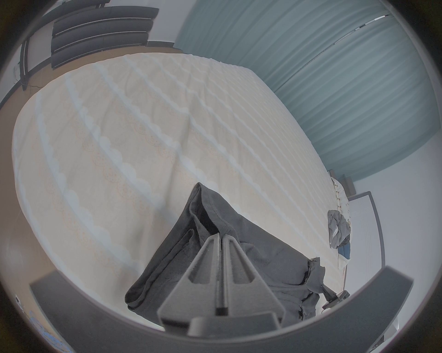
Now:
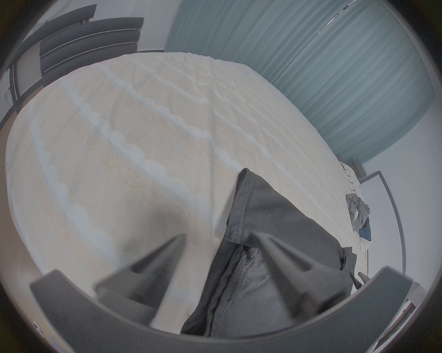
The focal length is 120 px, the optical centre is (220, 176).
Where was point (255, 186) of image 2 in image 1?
[210, 193]
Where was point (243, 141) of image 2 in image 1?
[212, 151]
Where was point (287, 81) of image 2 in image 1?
[290, 91]
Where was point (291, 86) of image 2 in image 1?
[293, 96]
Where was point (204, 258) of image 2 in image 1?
[153, 242]
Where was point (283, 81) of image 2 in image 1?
[286, 90]
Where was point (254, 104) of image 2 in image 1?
[240, 114]
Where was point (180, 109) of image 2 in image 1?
[160, 118]
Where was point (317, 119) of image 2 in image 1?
[314, 132]
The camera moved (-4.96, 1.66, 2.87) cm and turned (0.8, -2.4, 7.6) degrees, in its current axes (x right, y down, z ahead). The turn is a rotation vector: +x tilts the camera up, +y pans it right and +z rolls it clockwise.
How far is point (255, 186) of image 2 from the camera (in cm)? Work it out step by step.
Match in image 1: (210, 193)
Lens distortion: small
With the camera's turn undone = (210, 193) rotated by (-0.8, 2.4, -7.6) degrees = (217, 196)
Parallax in x = 217 - 255 = -38 px
Pixels from centre = 217 - 220 = -3 px
Depth = (focal length · move right - pixels from centre · move ahead) / parallax = (120 · (-4.96) - (-3) · 2.87) / (-38) = (-595.2 - (-8.61)) / (-38) = -586.59 / (-38) = 15.4 cm
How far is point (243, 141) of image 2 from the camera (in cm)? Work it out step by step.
Match in image 1: (212, 151)
Lens distortion: small
With the camera's turn undone = (212, 151) rotated by (-0.8, 2.4, -7.6) degrees = (214, 154)
Parallax in x = 214 - 243 = -29 px
Pixels from centre = 214 - 220 = -6 px
Depth = (focal length · move right - pixels from centre · move ahead) / parallax = (120 · (-4.96) - (-6) · 2.87) / (-29) = (-595.2 - (-17.22)) / (-29) = -577.98 / (-29) = 19.9 cm
